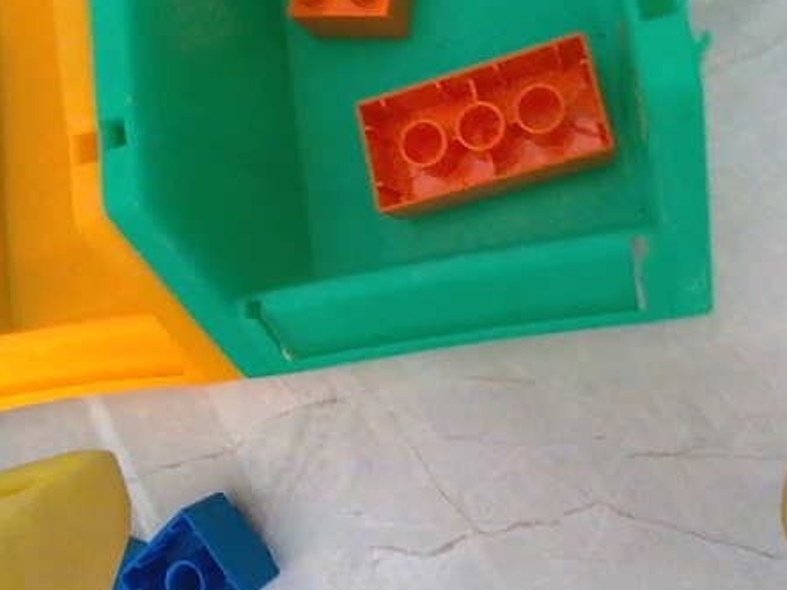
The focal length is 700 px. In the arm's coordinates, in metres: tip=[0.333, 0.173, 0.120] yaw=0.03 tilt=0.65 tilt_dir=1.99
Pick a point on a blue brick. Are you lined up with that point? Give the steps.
Blue brick: at (208, 564)
Going straight down, the gripper lands at: (557, 396)
Error right in the picture ~ -0.099 m
Error up in the picture ~ -0.048 m
Picture right, in the arm's axes = (cos(yaw), sin(yaw)) = (cos(0.03), sin(0.03)) = (1.000, 0.030)
Picture up, in the arm's axes = (-sin(yaw), cos(yaw)) = (-0.030, 1.000)
Move = error right * picture right + error up * picture up = -0.099 * (1.000, 0.030) + (-0.048) * (-0.030, 1.000) = (-0.098, -0.051) m
Target = tip + move = (0.333, 0.173) + (-0.098, -0.051) = (0.235, 0.122) m
Length of the move = sqrt((-0.098)**2 + (-0.051)**2) = 0.110 m
Lined up (within 0.02 m)? 0.110 >= 0.02, so no
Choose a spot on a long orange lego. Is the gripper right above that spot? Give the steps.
Long orange lego: at (514, 121)
Going straight down, the gripper lands at: (557, 396)
Error right in the picture ~ -0.006 m
Error up in the picture ~ 0.074 m
Picture right, in the arm's axes = (cos(yaw), sin(yaw)) = (cos(0.03), sin(0.03)) = (1.000, 0.030)
Picture up, in the arm's axes = (-sin(yaw), cos(yaw)) = (-0.030, 1.000)
Move = error right * picture right + error up * picture up = -0.006 * (1.000, 0.030) + 0.074 * (-0.030, 1.000) = (-0.008, 0.074) m
Target = tip + move = (0.333, 0.173) + (-0.008, 0.074) = (0.325, 0.247) m
Length of the move = sqrt((-0.008)**2 + 0.074**2) = 0.074 m
Lined up (within 0.02 m)? 0.074 >= 0.02, so no
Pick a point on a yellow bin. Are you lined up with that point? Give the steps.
Yellow bin: at (18, 300)
Going straight down, the gripper lands at: (557, 396)
Error right in the picture ~ -0.189 m
Error up in the picture ~ 0.030 m
Picture right, in the arm's axes = (cos(yaw), sin(yaw)) = (cos(0.03), sin(0.03)) = (1.000, 0.030)
Picture up, in the arm's axes = (-sin(yaw), cos(yaw)) = (-0.030, 1.000)
Move = error right * picture right + error up * picture up = -0.189 * (1.000, 0.030) + 0.030 * (-0.030, 1.000) = (-0.190, 0.024) m
Target = tip + move = (0.333, 0.173) + (-0.190, 0.024) = (0.143, 0.197) m
Length of the move = sqrt((-0.190)**2 + 0.024**2) = 0.192 m
Lined up (within 0.02 m)? 0.192 >= 0.02, so no
